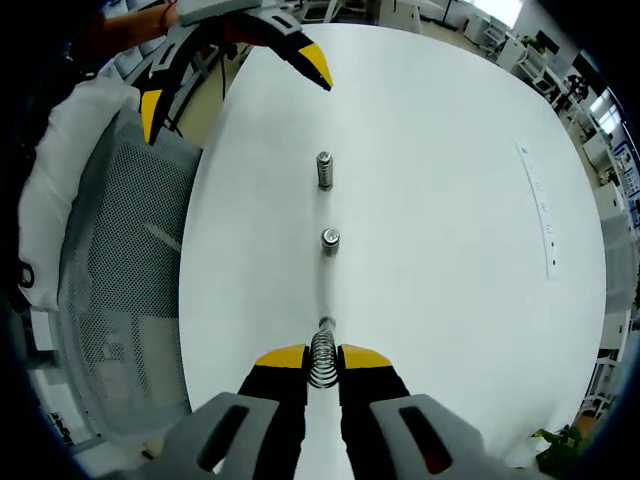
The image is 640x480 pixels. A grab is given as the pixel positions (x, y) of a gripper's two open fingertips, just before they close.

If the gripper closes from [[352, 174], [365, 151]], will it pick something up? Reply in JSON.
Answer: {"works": false, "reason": "misses"}

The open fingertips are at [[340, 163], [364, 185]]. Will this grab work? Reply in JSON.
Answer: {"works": false, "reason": "slips"}

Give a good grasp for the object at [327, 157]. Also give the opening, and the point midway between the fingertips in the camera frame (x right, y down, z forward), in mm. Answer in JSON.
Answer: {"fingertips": [[307, 174], [342, 172]], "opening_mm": 37, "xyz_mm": [2, -79, 214]}

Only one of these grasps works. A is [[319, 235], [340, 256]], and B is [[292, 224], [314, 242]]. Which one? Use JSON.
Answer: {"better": "A", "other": "finger_hits_object"}

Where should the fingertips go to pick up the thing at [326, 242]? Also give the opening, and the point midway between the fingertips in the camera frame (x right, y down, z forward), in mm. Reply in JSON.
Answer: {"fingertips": [[311, 246], [348, 244]], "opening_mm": 35, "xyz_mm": [6, -2, 201]}

